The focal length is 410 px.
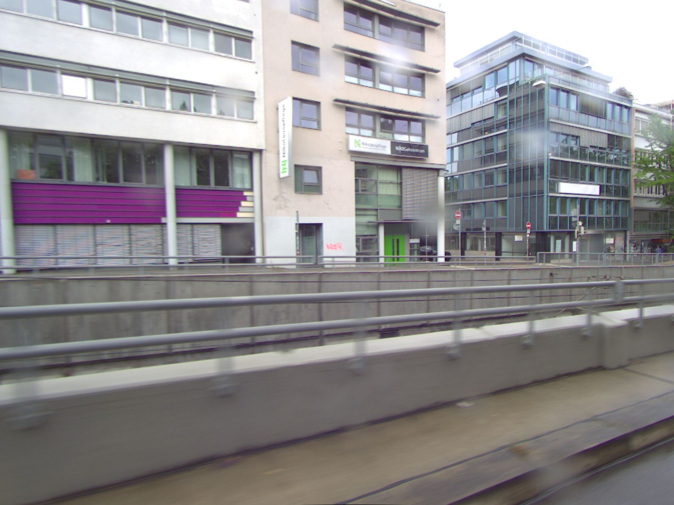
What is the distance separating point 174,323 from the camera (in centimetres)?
1005

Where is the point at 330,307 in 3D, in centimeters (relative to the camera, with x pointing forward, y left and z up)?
(1200, 19, -154)

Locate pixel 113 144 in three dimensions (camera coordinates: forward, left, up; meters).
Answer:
(22.52, 11.77, 5.46)

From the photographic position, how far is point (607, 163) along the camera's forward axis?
40337mm

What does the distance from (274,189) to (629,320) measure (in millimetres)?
19973

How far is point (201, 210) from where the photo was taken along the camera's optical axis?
72.6 feet

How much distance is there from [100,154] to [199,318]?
18.3 metres

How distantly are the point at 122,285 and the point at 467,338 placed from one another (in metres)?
11.1

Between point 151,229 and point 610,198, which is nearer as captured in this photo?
point 151,229

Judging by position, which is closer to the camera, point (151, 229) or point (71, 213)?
point (71, 213)

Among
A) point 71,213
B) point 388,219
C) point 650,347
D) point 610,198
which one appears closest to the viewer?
point 650,347

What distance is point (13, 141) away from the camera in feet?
61.6

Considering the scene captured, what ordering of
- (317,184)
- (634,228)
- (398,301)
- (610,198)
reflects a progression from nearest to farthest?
(398,301) < (317,184) < (610,198) < (634,228)

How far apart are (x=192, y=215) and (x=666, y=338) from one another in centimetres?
2056

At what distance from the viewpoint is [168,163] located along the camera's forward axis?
68.5 feet

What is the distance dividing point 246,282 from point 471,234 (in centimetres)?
3728

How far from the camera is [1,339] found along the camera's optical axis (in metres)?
8.52

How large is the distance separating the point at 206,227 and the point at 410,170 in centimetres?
1420

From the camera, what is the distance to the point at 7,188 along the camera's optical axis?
18.1 m

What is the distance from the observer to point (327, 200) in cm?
2499

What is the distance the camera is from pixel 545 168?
1397 inches

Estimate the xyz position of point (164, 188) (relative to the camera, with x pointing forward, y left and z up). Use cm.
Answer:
(2089, 846, 301)

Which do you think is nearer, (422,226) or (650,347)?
(650,347)
